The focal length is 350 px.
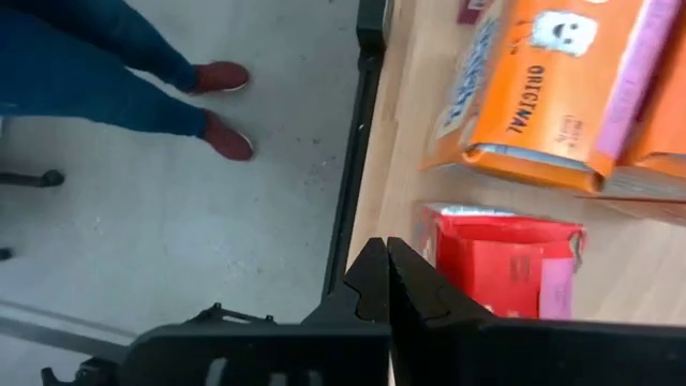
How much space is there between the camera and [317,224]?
1173mm

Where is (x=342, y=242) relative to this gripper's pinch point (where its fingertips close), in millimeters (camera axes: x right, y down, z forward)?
(-15, 31, 250)

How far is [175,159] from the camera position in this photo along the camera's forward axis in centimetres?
123.5

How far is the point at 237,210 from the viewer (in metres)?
1.210

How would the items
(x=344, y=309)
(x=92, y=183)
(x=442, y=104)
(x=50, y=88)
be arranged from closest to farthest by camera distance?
(x=344, y=309) < (x=442, y=104) < (x=50, y=88) < (x=92, y=183)

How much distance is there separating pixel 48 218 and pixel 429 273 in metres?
1.712

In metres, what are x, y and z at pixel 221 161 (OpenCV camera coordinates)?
(-0.440, -0.117, 1.209)

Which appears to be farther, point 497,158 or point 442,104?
point 442,104

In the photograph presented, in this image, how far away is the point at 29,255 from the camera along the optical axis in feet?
4.410

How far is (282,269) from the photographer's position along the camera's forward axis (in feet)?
3.935

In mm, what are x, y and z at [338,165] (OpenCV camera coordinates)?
(-30, -96, 1151)

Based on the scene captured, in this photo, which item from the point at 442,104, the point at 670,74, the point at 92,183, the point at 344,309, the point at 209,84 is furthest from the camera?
the point at 92,183

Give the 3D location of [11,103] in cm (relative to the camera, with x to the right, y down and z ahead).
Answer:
(-53.0, -14.4, 54.2)

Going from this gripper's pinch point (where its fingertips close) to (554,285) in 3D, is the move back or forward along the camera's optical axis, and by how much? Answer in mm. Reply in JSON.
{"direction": "back", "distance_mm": 28}

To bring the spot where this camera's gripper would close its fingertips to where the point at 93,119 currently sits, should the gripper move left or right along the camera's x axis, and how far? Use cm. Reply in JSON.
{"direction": "left", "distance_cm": 55.0}

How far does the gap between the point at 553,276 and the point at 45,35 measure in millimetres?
775

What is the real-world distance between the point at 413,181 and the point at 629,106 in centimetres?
13.2

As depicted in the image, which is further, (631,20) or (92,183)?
(92,183)

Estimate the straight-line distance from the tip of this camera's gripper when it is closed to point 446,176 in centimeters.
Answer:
11.5

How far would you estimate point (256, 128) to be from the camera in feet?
3.882

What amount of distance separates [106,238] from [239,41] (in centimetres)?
88.2

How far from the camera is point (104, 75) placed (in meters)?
0.676

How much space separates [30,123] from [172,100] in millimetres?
854

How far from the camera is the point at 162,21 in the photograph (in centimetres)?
122.2

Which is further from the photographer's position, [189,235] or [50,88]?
[189,235]

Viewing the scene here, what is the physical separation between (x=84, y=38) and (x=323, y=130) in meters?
0.651

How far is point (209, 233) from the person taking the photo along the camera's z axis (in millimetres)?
1229
